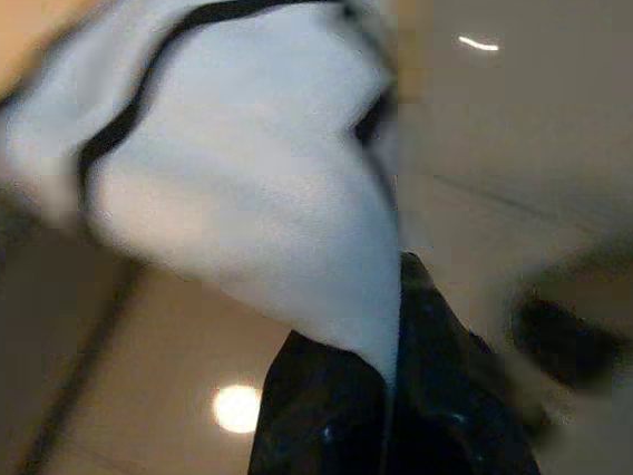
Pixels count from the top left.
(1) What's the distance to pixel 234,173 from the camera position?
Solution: 71 mm, roughly.
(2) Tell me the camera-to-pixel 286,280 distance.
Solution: About 63 mm.
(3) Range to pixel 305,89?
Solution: I'd say 85 mm.
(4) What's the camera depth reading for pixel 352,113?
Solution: Around 80 mm.
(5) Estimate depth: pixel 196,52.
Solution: The camera is 95 mm from pixel 196,52.
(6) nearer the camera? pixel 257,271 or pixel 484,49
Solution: Pixel 257,271, it seems.
